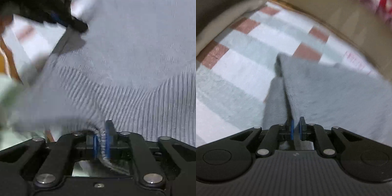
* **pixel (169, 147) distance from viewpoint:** 8.0 centimetres
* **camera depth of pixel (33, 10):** 19.7 centimetres
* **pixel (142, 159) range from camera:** 7.0 centimetres
